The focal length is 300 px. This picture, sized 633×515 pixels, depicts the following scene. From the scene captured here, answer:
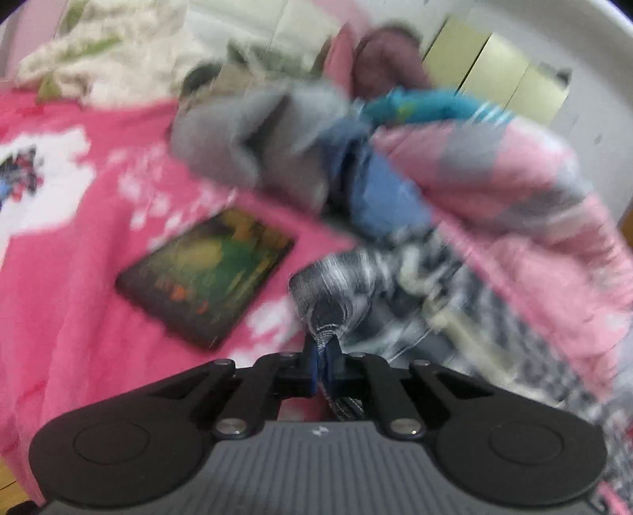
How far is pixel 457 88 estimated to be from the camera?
1.619 meters

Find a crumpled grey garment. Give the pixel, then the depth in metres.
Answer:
(253, 146), 0.295 metres

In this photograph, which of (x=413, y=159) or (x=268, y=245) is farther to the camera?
(x=413, y=159)

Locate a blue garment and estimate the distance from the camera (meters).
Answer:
(379, 197), 0.355 meters

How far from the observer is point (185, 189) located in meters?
0.233

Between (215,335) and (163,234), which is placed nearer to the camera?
(215,335)

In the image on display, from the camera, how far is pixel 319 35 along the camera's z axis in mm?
843

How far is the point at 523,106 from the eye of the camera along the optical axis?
4.813 feet

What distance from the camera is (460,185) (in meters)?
0.655

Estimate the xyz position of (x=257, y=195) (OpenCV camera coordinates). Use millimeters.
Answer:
(-64, -77, 296)

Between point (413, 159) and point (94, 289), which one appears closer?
point (94, 289)

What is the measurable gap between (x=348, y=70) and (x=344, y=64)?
0.032 meters

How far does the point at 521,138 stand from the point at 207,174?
69.2 centimetres

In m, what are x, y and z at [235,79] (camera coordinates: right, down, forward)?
(-0.092, -0.208, 0.268)

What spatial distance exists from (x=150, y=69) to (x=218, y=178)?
0.323m

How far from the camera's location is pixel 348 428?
0.063 metres

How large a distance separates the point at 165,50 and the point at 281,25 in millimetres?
508

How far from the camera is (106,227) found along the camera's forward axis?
14.1cm

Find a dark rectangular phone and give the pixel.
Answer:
(206,277)

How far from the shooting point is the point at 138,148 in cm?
22.3
